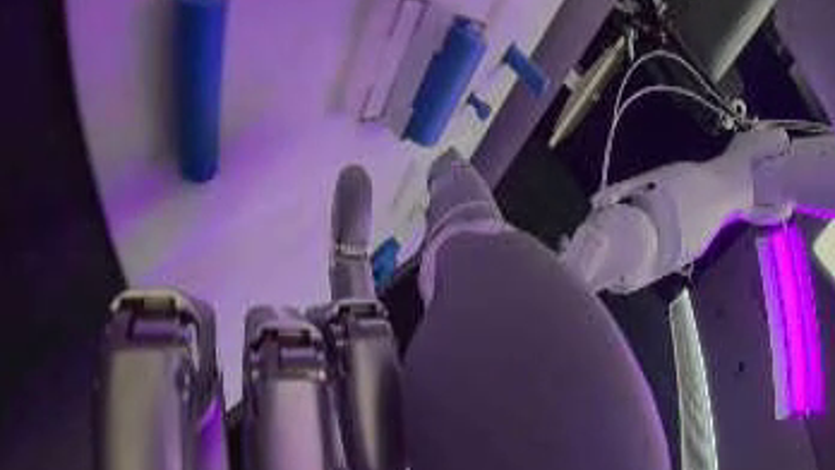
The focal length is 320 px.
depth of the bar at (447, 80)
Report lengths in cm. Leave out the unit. 15.4
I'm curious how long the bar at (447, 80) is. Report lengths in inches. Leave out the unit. 2.4
